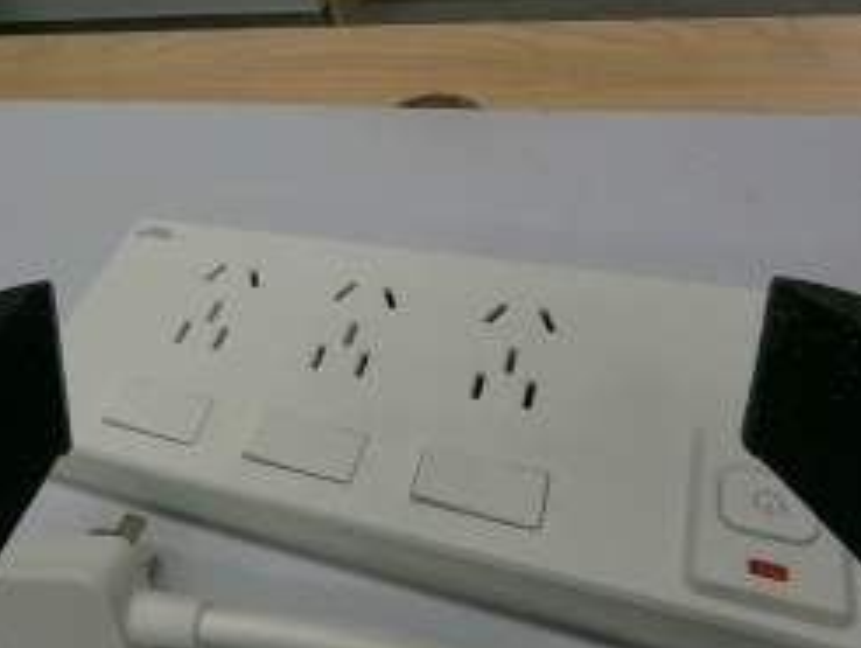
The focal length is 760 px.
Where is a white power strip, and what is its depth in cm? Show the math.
Position in the image: (449, 418)
Endpoints: (456, 590), (498, 263)
Size in pixels = √((498 − 456)² + (590 − 263)²) = 330 px
Real size ≈ 8.7 cm
Distance from the camera = focal length × real size ÷ size in pixels = 760 × 8.7 ÷ 330 = 20.0 cm
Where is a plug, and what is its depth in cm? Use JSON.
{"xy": [64, 583], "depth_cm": 16.4}
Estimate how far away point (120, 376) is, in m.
0.218
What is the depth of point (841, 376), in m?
0.080
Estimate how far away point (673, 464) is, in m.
0.167
